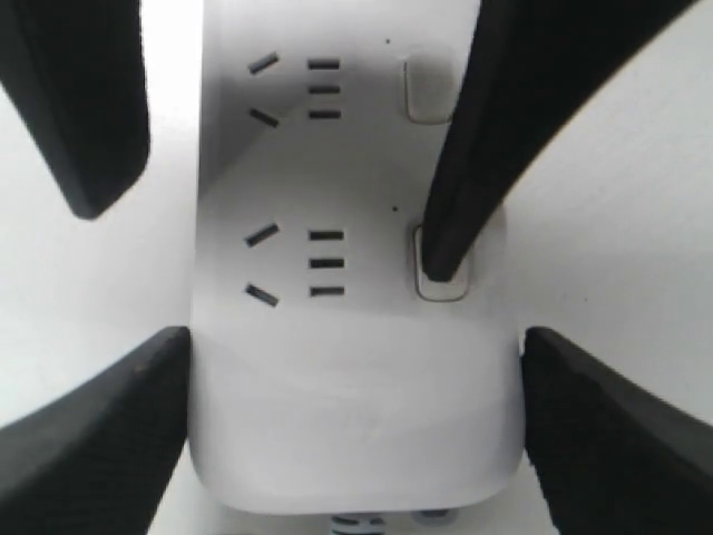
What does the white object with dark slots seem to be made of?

Plastic

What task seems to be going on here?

Pressing a power strip switch

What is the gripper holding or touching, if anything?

A switch on a white power strip

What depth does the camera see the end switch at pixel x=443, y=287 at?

Approximately 11.9 centimeters.

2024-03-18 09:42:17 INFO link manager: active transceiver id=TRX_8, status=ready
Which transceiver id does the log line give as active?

TRX_8

